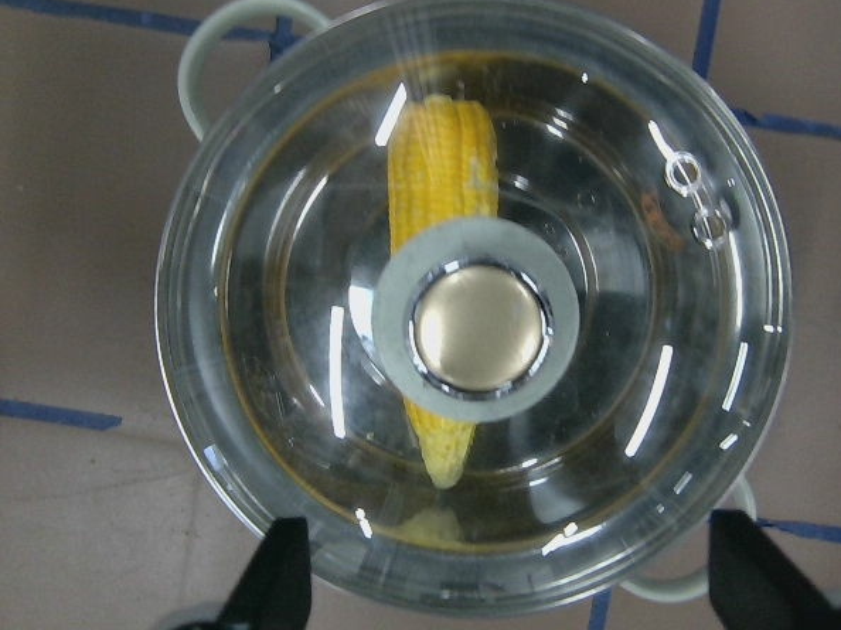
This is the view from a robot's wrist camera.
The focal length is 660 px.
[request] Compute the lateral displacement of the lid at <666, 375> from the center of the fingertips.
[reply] Measured sideways from the fingers, the position of the lid at <666, 375> is 8.4 cm to the right.
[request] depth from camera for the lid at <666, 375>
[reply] From the viewpoint of this photo, the lid at <666, 375> is 30.2 cm away.
